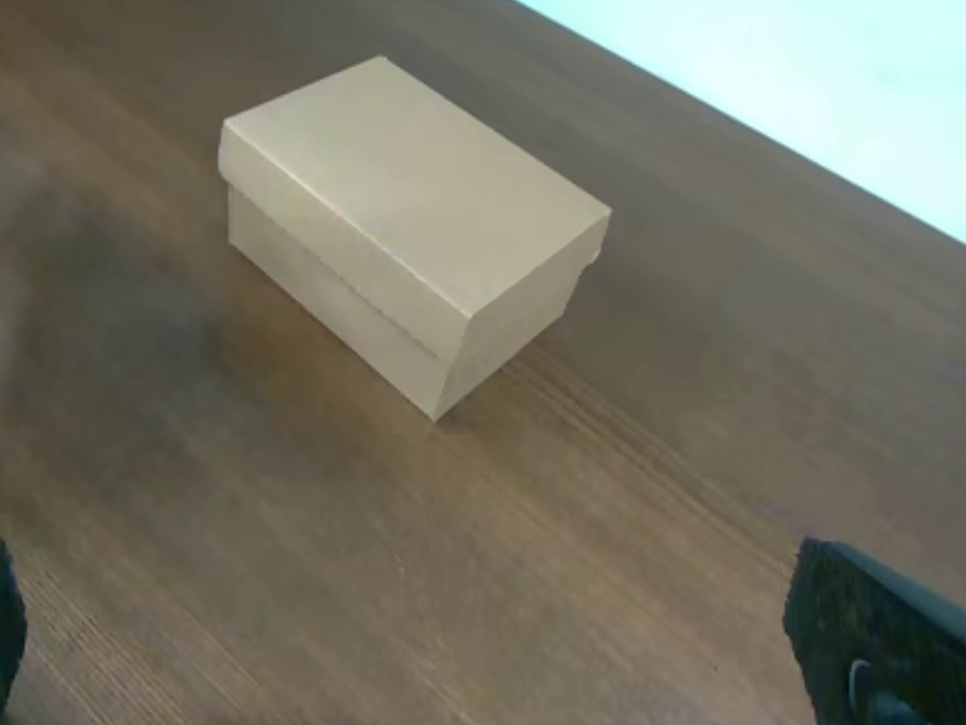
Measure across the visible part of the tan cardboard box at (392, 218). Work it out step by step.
Actual size: about 16.1 cm
Opposite edges: (311, 312), (478, 121)
Size in pixels = sqrt((478 - 311)^2 + (312 - 121)^2) = 254 px
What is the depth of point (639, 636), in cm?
41.4
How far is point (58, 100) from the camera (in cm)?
62.9
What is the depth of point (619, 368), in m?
0.535
